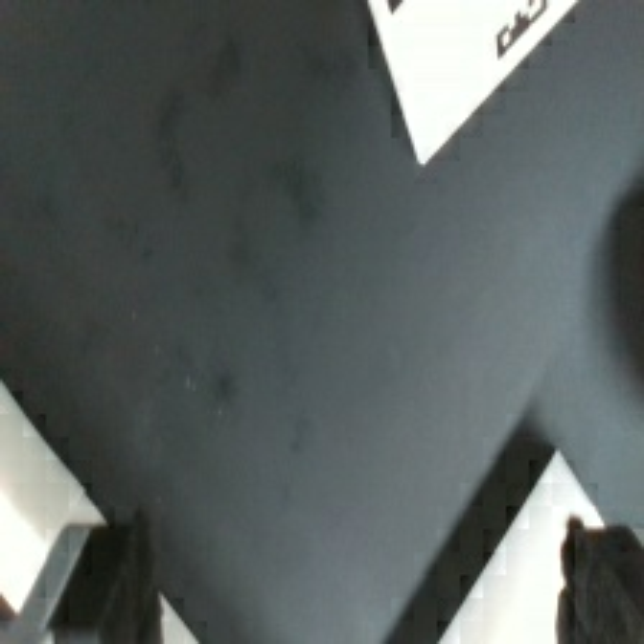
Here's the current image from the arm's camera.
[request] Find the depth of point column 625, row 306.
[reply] About 0.193 m from the camera.
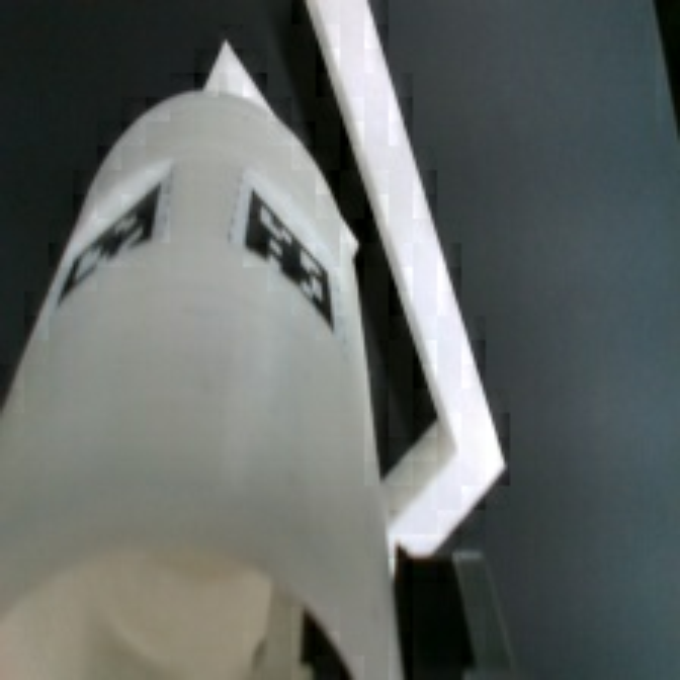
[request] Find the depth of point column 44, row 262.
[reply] About 0.235 m from the camera.
